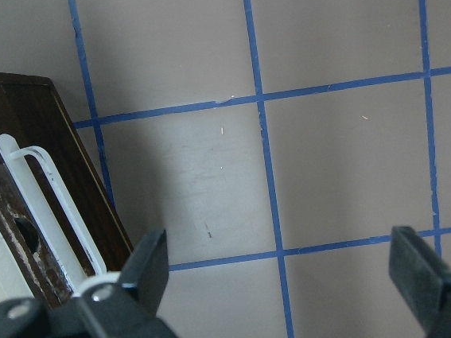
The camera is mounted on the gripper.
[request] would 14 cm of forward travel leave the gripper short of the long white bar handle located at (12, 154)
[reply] yes
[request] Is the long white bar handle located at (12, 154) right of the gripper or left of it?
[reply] Left, I think.
